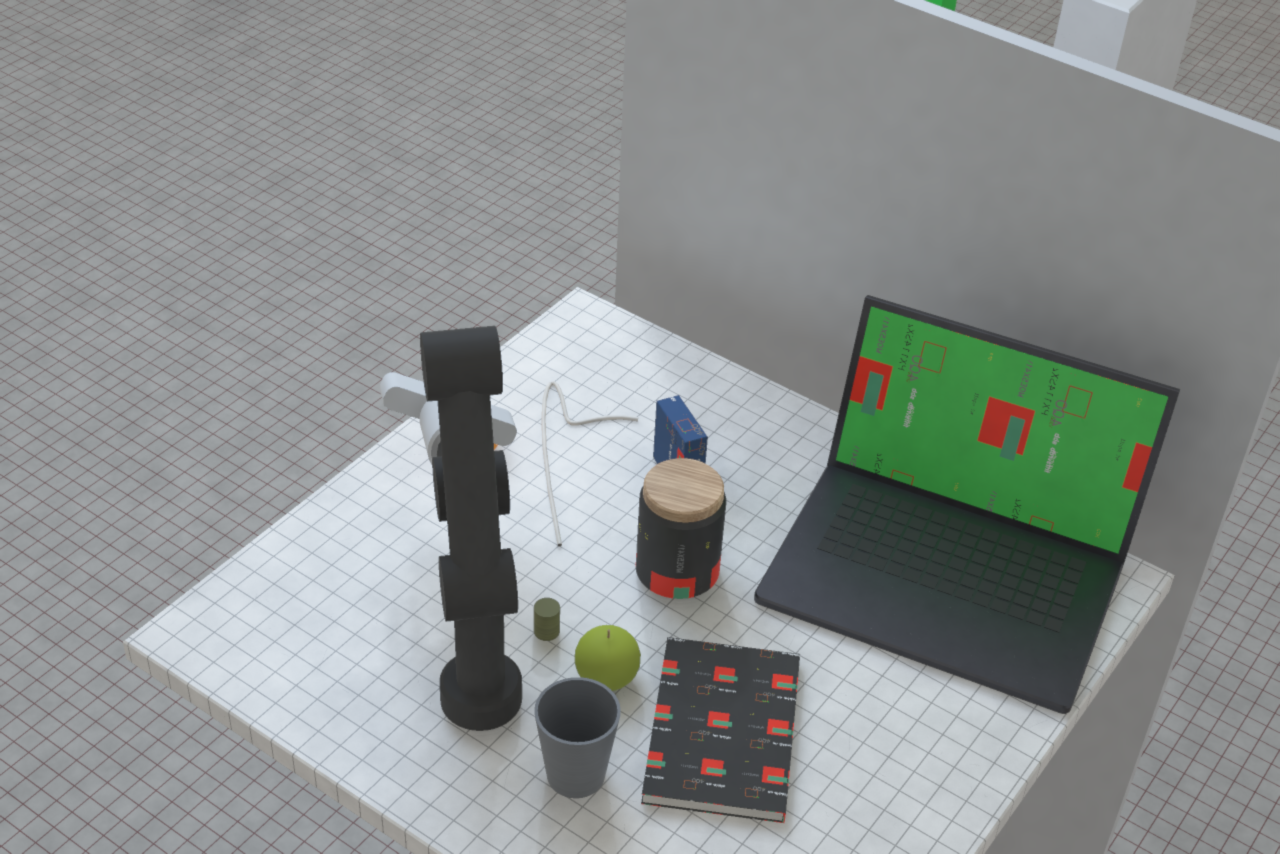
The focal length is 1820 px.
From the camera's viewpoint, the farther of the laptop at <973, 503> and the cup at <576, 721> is the laptop.
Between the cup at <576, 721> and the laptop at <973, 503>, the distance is 0.54 m.
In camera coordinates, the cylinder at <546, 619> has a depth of 1.81 m.
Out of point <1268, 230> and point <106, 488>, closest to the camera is point <1268, 230>.
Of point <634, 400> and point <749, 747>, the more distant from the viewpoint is point <634, 400>.
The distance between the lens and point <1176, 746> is 2.93 m.
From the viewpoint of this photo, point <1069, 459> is 1.91 m away.
